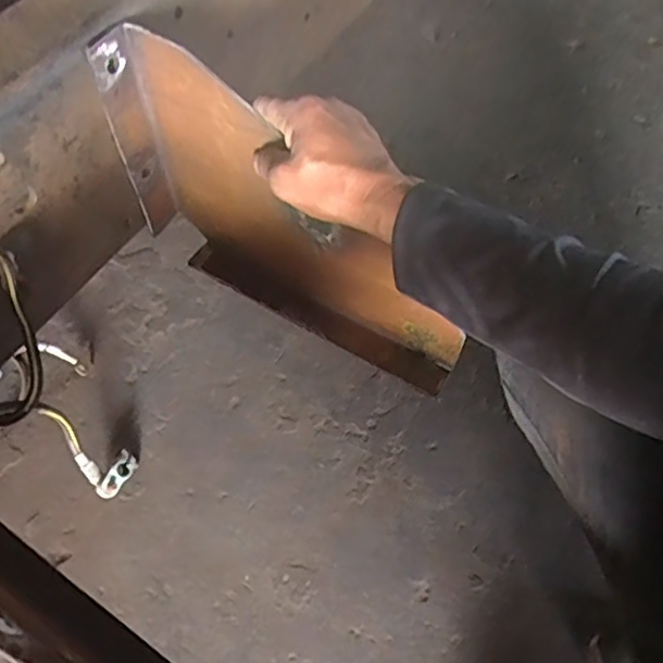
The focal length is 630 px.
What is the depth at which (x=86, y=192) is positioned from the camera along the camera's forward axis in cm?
53.3

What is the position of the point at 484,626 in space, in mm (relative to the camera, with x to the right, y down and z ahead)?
(161, 312, 662)

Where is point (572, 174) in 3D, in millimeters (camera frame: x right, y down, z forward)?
(396, -258, 1031)

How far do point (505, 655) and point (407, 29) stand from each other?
3.493ft

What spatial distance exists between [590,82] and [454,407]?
26.02 inches

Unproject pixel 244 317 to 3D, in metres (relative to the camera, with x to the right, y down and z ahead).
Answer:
(-0.119, -0.018, 0.850)

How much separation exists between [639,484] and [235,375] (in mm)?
519

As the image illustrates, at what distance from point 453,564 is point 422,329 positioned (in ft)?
0.95

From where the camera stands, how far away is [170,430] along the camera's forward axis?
0.78m

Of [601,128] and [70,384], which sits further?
[601,128]

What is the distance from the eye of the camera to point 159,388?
80.7cm

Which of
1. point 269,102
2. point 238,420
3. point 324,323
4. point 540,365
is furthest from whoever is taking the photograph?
point 238,420

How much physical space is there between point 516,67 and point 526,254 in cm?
84.0

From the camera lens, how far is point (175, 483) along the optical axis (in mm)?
742

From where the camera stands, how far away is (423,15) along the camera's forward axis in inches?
46.46

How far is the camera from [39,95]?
1.471ft

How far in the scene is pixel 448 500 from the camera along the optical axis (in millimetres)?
726

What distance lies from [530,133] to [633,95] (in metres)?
0.20

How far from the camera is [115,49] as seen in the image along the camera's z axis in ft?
1.56

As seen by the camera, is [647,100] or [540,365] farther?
[647,100]

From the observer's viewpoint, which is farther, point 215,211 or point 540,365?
point 215,211

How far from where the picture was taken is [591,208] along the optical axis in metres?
0.95

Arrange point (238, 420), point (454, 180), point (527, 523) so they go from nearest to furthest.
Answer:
point (527, 523)
point (238, 420)
point (454, 180)
